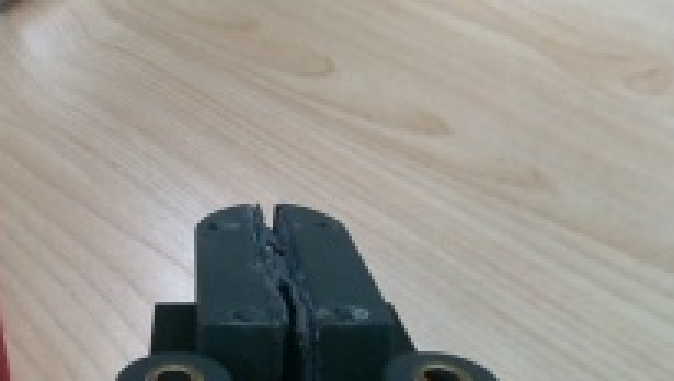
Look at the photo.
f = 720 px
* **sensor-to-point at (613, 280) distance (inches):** 8
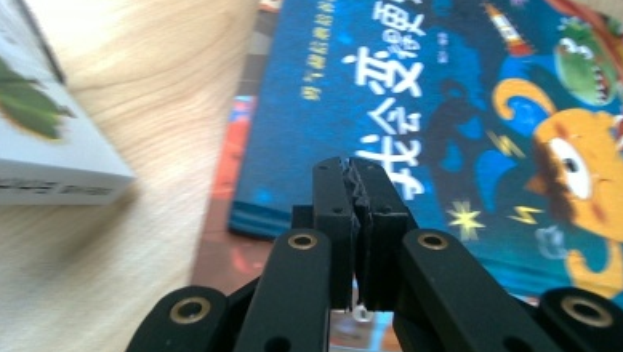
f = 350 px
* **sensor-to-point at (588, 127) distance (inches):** 8
